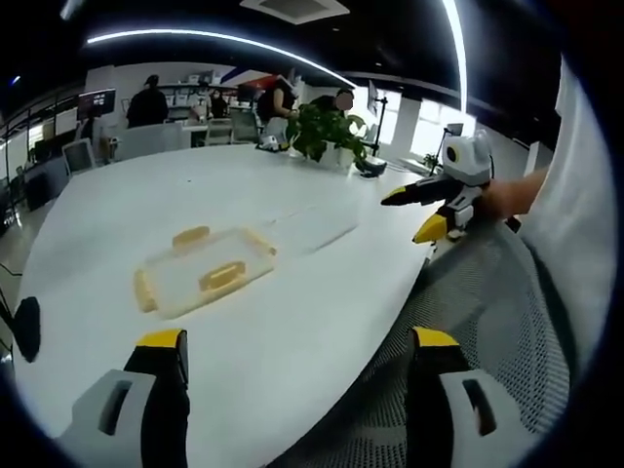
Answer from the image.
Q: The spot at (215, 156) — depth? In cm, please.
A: approximately 82.7 cm
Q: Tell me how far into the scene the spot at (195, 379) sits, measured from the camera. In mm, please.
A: approximately 131 mm
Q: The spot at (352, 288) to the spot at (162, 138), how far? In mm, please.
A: approximately 1503 mm
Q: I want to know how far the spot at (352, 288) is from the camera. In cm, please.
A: approximately 27.8 cm
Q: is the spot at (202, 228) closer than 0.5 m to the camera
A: yep
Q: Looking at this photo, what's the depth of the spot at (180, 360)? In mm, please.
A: approximately 68 mm
